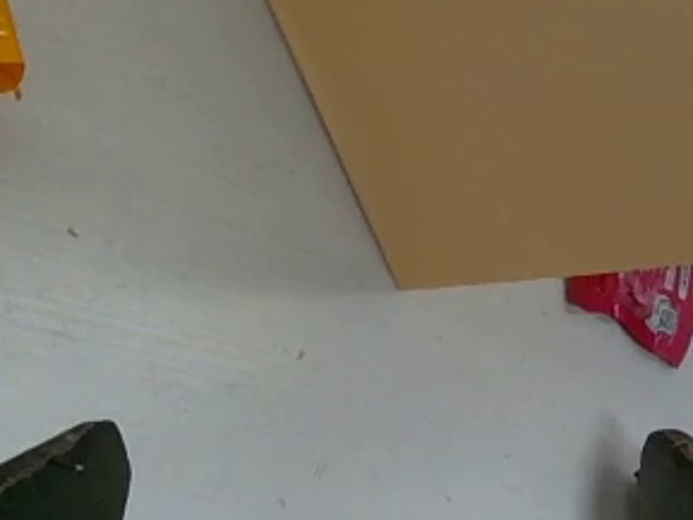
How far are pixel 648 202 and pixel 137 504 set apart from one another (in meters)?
0.191

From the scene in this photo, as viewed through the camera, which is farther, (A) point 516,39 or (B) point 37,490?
(A) point 516,39

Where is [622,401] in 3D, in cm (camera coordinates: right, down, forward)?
(13.8, 7.1, 45.8)

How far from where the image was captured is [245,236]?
0.349 m

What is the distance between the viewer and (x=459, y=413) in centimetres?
39.8

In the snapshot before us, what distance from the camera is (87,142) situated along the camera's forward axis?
0.319m

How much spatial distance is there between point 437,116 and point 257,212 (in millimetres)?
84

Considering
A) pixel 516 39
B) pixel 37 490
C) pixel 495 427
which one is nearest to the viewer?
pixel 37 490

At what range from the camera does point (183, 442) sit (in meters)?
0.327

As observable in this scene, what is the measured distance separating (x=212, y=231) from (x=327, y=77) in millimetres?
68

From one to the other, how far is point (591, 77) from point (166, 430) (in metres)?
0.181

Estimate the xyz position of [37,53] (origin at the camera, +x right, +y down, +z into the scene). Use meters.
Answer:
(-0.098, -0.065, 0.313)

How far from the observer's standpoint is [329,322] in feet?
1.200

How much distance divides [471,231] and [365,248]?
0.069m

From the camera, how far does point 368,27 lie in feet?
1.009

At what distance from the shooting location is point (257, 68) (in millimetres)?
357

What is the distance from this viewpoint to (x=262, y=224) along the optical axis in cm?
35.3

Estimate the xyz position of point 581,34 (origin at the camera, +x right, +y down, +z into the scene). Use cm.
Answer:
(6.1, -5.8, 24.6)

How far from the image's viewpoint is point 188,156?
0.339 metres

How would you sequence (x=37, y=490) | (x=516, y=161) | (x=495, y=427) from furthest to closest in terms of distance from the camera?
(x=495, y=427) > (x=516, y=161) > (x=37, y=490)

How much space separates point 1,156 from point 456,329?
7.61 inches

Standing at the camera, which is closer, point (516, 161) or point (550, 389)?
point (516, 161)
